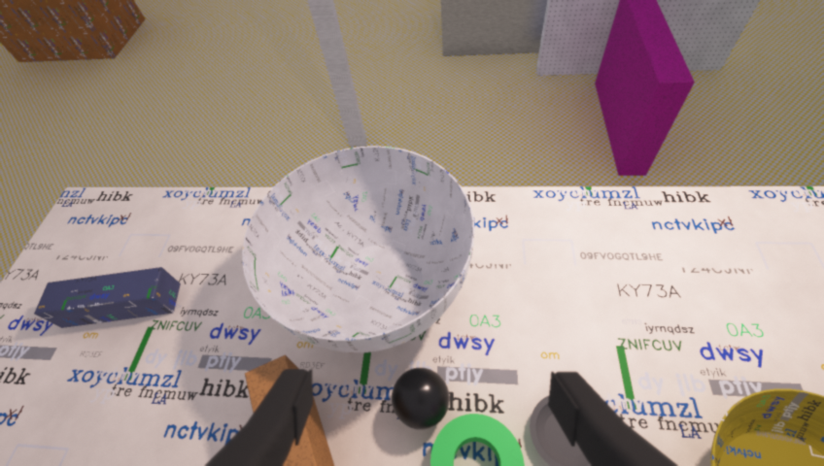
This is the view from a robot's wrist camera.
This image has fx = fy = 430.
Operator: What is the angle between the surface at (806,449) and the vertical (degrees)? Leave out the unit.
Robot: 89
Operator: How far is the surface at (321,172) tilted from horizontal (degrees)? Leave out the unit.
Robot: 84
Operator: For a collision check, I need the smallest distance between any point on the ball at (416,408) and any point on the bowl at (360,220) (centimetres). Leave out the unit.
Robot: 2
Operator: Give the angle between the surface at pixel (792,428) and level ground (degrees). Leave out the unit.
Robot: 59
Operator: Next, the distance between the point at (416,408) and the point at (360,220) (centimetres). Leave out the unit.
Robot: 18
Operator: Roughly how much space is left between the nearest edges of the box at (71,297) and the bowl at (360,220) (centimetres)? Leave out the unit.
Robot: 11
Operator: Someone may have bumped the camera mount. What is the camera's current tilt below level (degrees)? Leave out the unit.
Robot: 55
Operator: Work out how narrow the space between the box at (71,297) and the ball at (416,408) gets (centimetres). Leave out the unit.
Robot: 22
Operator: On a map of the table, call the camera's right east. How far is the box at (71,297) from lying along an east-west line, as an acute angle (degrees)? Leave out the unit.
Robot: 6
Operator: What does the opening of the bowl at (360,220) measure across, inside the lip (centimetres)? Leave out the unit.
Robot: 17
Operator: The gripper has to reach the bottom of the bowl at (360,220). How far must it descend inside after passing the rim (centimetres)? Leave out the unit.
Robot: 9
